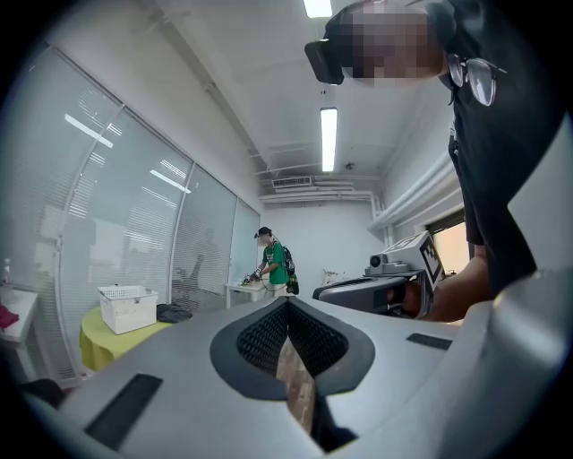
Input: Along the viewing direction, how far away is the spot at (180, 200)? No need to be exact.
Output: About 1.3 meters.
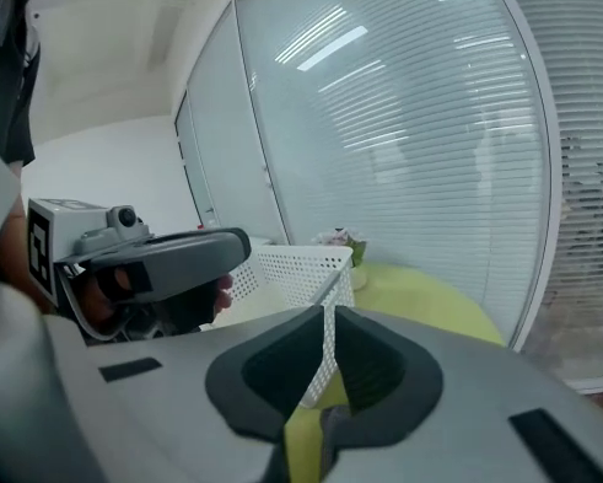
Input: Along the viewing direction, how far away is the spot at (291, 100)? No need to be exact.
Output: About 0.6 meters.
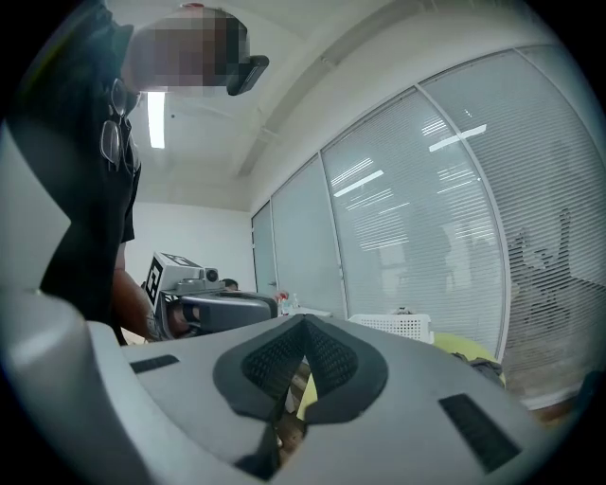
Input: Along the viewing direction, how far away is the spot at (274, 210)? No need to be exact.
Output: About 2.0 meters.
